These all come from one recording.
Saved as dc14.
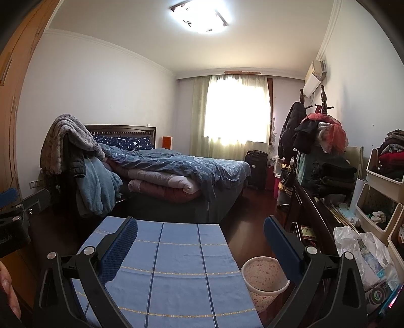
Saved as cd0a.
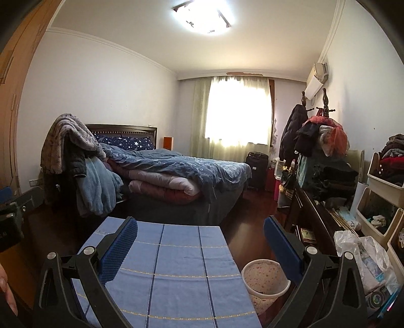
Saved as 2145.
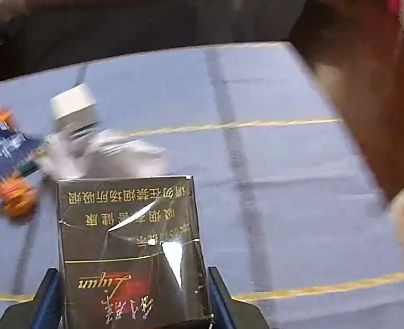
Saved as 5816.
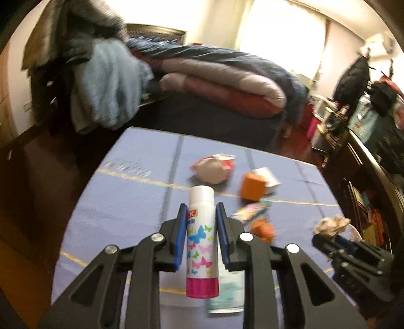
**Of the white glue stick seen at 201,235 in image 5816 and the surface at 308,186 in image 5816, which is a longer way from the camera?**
The surface at 308,186 in image 5816.

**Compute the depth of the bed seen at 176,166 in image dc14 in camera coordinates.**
0.95 m.

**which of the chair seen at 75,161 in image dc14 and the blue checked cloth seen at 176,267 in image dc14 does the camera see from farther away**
The chair.

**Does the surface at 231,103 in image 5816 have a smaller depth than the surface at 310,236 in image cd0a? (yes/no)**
Yes.

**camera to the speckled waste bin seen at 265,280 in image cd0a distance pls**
0.58 m.

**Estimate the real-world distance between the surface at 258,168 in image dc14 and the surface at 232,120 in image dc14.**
1.23 m.

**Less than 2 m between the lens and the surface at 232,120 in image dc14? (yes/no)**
No.

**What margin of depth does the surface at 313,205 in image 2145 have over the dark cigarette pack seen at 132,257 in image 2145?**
0.12 m.

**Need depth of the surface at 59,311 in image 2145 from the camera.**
0.09 m.

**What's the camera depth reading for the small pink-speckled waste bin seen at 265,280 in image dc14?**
0.58 m.

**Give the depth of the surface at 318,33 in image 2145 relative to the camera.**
1.57 m.

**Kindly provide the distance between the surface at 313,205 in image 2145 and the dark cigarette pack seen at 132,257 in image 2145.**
0.16 m.

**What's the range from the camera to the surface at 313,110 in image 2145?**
0.30 m.

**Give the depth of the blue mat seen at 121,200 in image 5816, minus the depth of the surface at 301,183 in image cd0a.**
-0.86 m.

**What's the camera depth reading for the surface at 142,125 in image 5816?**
0.72 m.

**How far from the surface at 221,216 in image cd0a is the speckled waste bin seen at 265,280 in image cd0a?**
0.82 m.

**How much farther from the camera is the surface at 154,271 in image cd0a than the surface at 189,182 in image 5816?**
0.14 m.

